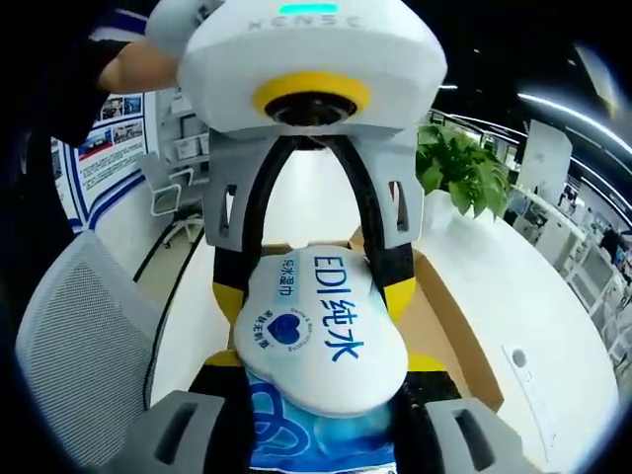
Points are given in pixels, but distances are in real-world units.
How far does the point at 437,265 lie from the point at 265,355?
17.65 inches

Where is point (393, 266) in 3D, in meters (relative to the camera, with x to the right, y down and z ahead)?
(0.035, 0.006, 0.104)

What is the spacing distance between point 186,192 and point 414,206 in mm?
2196

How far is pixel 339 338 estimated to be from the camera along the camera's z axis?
80 mm

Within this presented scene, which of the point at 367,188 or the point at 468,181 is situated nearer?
the point at 367,188

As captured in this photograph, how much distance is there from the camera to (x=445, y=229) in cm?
56.6

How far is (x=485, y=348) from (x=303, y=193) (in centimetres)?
68.9

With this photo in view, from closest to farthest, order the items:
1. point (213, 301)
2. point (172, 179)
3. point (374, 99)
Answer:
point (374, 99) < point (213, 301) < point (172, 179)

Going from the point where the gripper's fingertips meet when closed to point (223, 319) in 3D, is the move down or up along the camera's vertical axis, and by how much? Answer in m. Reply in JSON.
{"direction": "down", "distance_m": 0.047}

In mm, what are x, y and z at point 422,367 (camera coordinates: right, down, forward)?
(44, 52, 79)

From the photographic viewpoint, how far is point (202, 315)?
28.8 centimetres

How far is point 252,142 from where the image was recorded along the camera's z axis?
0.08m

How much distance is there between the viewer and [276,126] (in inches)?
2.52

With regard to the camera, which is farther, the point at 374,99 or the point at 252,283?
the point at 252,283

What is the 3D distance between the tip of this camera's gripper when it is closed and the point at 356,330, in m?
0.05

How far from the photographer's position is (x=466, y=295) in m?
0.35

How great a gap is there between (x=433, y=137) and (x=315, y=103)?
1.565ft

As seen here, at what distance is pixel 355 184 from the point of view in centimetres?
9.3

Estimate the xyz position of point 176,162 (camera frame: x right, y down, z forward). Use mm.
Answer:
(-1675, -1030, 1728)

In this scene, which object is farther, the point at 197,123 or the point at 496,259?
the point at 197,123

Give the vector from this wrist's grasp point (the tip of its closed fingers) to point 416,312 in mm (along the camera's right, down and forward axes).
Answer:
(130, 36, 168)

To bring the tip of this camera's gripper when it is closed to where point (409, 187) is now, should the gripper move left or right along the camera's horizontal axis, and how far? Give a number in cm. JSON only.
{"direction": "right", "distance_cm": 2.8}

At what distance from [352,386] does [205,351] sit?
0.27 metres

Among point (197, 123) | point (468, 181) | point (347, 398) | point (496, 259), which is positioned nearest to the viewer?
point (347, 398)

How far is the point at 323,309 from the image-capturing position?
93mm

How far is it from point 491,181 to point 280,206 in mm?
601

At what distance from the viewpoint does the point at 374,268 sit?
0.348 ft
